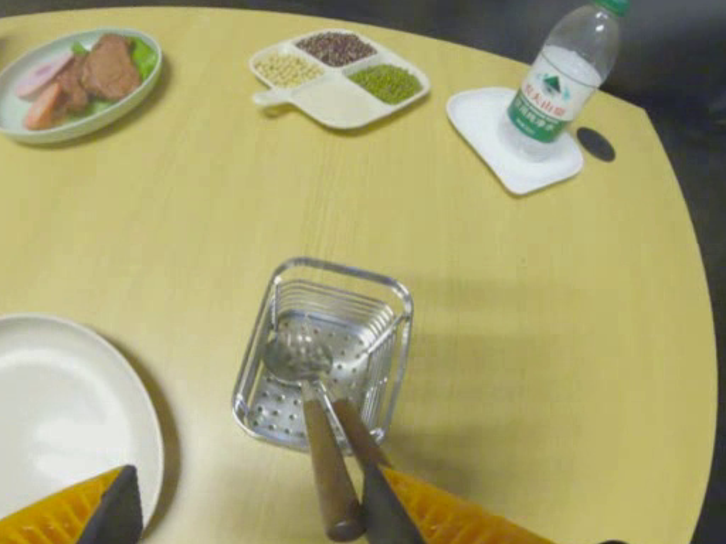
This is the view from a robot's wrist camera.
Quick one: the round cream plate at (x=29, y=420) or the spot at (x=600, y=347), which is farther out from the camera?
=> the spot at (x=600, y=347)
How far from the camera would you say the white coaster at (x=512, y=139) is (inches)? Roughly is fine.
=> 16 in
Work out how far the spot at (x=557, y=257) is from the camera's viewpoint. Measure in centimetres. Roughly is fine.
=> 39 cm
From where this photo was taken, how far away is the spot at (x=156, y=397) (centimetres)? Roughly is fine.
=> 28 cm
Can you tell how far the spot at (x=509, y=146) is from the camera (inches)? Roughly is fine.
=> 17 in
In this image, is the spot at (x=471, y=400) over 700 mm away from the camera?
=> no
